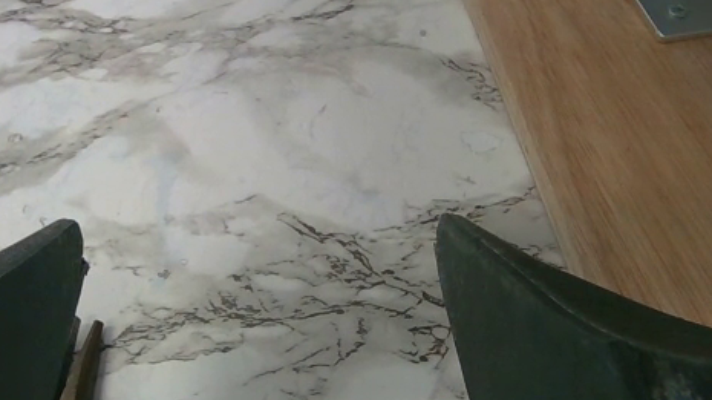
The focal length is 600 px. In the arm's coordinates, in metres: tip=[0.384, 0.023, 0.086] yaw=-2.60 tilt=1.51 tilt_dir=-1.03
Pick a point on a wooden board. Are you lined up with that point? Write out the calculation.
Wooden board: at (642, 131)
Where the gripper would land, going straight down: (286, 335)
Offset right in the image ≈ 0.137 m
Offset up in the image ≈ 0.065 m
Image right, in the arm's axes = (cos(yaw), sin(yaw)) = (cos(-2.60), sin(-2.60)) = (-0.857, -0.516)
Image up, in the arm's axes = (-sin(yaw), cos(yaw)) = (0.516, -0.857)
Move = offset right × image right + offset up × image up = 0.137 × (-0.857, -0.516) + 0.065 × (0.516, -0.857) = (-0.084, -0.126) m
Goal = tip + move = (0.384, 0.023) + (-0.084, -0.126) = (0.300, -0.103) m
Length of the move = √((-0.084)² + (-0.126)²) = 0.151 m
Lined up (within 0.02 m)? 0.151 ≥ 0.02, so no
